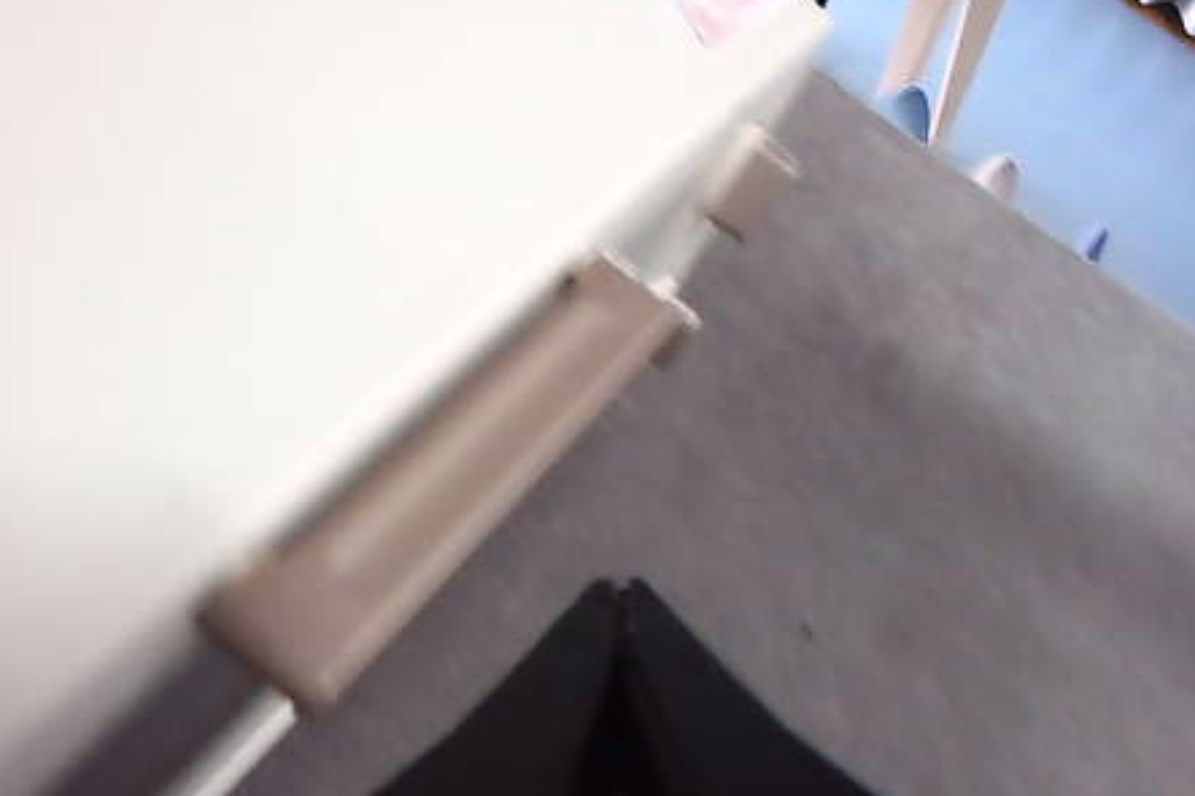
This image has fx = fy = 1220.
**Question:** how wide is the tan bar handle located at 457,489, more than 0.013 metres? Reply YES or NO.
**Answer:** YES.

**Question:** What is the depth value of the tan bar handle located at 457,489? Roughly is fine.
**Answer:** 25 centimetres.

